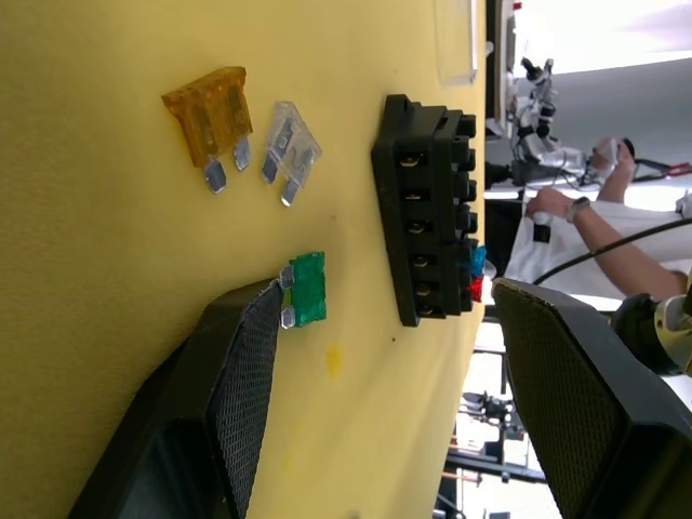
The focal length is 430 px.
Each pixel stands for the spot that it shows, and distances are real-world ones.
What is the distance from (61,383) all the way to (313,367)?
70 millimetres

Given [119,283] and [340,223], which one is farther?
[340,223]

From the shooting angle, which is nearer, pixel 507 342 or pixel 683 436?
pixel 683 436

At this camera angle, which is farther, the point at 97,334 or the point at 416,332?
the point at 416,332

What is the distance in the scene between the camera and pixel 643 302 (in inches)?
13.81

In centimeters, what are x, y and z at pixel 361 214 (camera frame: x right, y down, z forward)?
(0.7, -1.4, 15.3)

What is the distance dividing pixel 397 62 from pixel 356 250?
97mm

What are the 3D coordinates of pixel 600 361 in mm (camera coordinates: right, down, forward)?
(38, 16, 61)

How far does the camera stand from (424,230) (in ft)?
0.572

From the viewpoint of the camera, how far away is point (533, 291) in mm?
84

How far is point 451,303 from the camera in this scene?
0.649 feet

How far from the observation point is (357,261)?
0.150 metres

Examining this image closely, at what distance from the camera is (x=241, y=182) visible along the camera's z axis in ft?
0.299

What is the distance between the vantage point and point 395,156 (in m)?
0.159

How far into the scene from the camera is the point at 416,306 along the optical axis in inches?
7.89

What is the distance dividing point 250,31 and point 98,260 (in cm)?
5.9
